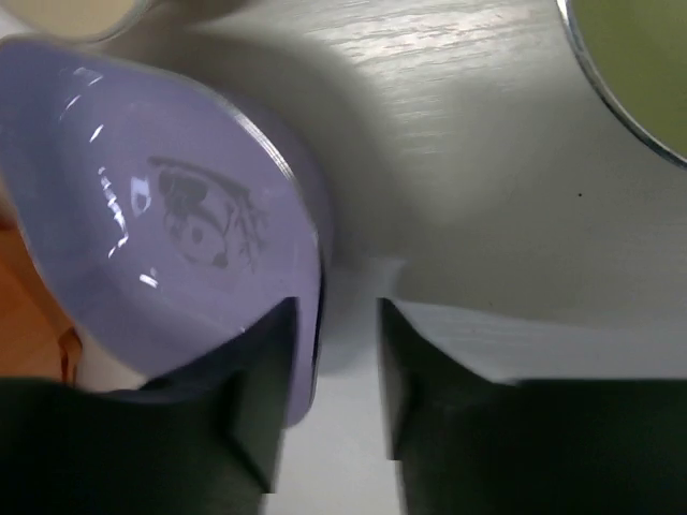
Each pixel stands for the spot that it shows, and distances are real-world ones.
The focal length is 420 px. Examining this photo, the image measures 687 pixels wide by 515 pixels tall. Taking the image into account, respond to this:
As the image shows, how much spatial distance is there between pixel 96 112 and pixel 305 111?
0.087m

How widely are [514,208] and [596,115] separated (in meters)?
0.030

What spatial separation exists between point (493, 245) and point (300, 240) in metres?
0.069

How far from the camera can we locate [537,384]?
3.4 cm

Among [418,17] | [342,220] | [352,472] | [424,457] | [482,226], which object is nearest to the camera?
[424,457]

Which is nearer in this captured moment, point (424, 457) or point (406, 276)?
point (424, 457)

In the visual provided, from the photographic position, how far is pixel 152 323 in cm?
21.1

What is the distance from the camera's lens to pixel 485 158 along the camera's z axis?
0.114 metres

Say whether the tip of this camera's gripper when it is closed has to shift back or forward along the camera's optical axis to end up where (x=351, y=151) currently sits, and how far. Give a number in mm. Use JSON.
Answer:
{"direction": "back", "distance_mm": 18}

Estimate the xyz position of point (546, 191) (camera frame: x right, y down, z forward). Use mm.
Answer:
(52, -17, 112)

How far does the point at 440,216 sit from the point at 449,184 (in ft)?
0.036

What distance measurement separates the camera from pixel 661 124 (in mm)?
94

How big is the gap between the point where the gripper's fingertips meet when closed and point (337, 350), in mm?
38

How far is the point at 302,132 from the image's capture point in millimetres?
135

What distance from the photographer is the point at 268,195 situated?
15.3cm

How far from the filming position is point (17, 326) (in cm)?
22.8

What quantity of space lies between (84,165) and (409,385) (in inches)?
6.72

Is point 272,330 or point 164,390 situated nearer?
point 164,390

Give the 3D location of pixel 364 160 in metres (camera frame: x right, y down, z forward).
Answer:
(0.004, -0.029, 0.131)

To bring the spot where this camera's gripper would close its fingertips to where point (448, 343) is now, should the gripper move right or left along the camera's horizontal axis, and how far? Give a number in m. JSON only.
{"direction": "right", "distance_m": 0.040}

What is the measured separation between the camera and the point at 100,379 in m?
0.304

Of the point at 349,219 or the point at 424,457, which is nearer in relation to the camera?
the point at 424,457

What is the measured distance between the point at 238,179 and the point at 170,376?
0.091m

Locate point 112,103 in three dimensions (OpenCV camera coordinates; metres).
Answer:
(-0.089, -0.056, 0.154)

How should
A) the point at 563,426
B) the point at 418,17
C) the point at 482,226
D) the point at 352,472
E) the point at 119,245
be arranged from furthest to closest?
the point at 352,472, the point at 119,245, the point at 482,226, the point at 418,17, the point at 563,426

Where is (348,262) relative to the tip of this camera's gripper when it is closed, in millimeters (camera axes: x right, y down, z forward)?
(4, -16, 5)

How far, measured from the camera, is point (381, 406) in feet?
0.615
